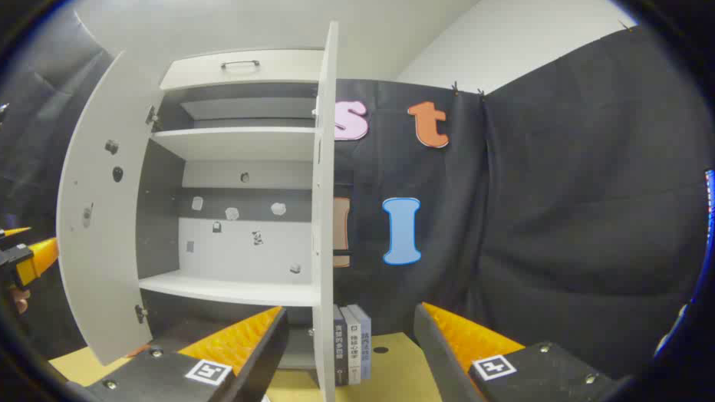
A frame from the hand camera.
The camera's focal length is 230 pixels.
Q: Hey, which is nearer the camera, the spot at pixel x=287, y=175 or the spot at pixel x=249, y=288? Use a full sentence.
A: Between the spot at pixel x=249, y=288 and the spot at pixel x=287, y=175, the nearer to the camera turns out to be the spot at pixel x=249, y=288.
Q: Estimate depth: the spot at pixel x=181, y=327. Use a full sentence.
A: Judging by eye, the spot at pixel x=181, y=327 is 47 cm from the camera.
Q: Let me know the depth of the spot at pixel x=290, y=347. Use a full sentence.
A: The distance from the camera to the spot at pixel x=290, y=347 is 49 cm.
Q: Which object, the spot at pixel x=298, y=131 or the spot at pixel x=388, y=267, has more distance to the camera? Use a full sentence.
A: Measured from the camera, the farther of the spot at pixel x=298, y=131 and the spot at pixel x=388, y=267 is the spot at pixel x=388, y=267.
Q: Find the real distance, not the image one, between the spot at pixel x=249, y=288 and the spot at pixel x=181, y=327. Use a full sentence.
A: As the crow flies, the spot at pixel x=249, y=288 to the spot at pixel x=181, y=327 is 37 cm.
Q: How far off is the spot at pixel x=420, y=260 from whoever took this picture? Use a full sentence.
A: The estimated depth of the spot at pixel x=420, y=260 from the camera is 92 cm.
